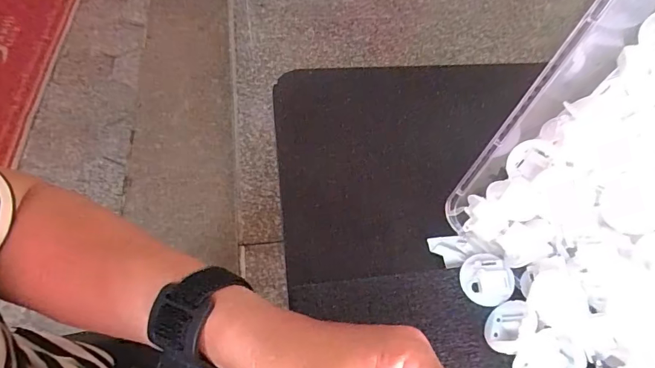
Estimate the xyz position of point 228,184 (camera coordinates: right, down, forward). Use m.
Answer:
(-0.276, 0.001, 1.181)

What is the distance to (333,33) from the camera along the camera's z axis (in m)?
1.590

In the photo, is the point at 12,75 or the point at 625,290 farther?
the point at 12,75

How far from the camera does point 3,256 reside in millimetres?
262

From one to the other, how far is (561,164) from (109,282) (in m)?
0.287

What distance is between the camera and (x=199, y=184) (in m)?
1.175

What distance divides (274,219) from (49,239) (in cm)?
88.2

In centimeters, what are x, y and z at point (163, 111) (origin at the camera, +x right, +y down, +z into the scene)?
(-49.4, -21.9, 127.1)

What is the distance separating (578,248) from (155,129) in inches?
47.33

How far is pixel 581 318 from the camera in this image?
0.243 metres

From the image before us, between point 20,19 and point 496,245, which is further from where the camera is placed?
point 20,19

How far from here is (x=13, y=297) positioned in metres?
0.274

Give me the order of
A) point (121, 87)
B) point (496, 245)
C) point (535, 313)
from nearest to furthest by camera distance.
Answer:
point (535, 313)
point (496, 245)
point (121, 87)

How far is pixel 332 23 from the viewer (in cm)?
158.7

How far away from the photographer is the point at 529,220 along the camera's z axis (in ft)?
0.886

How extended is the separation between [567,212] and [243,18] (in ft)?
5.083

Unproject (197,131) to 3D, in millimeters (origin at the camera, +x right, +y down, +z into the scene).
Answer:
(-386, -156, 1257)

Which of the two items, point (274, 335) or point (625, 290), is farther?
point (625, 290)

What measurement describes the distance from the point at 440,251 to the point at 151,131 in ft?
3.719

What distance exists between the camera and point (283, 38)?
1.551 metres

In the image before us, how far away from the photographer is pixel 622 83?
264mm

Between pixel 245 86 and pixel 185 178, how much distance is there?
1.288 ft

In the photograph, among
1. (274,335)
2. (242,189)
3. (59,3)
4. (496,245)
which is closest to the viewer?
(274,335)
